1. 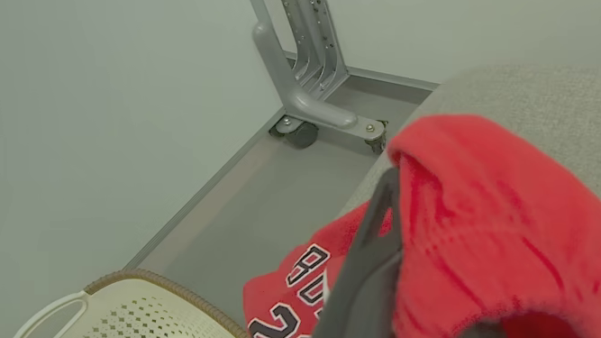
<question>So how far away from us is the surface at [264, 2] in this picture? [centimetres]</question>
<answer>82.6cm</answer>
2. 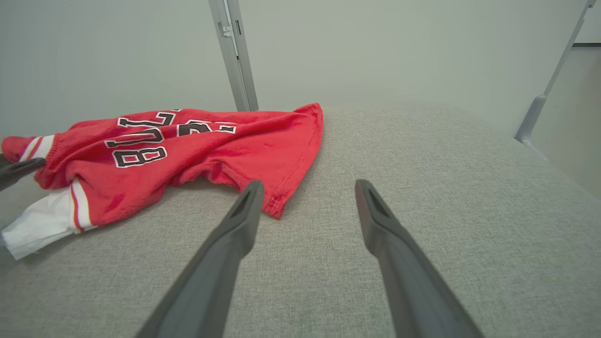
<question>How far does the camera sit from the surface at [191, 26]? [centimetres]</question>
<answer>62.2cm</answer>
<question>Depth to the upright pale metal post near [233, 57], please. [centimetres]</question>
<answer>67.5cm</answer>
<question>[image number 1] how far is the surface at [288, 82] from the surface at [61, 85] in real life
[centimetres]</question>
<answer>36.8cm</answer>
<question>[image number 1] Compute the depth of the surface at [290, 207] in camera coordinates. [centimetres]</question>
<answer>79.2cm</answer>
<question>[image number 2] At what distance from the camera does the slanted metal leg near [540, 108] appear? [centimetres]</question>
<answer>76.5cm</answer>
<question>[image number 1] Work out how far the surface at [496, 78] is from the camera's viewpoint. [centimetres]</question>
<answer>35.5cm</answer>
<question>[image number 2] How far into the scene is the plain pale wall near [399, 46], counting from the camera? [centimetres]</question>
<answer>66.8cm</answer>
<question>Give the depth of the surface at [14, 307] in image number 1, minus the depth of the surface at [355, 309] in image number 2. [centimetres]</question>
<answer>43.7cm</answer>
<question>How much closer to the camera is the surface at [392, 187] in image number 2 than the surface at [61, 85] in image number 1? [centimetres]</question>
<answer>31.8cm</answer>
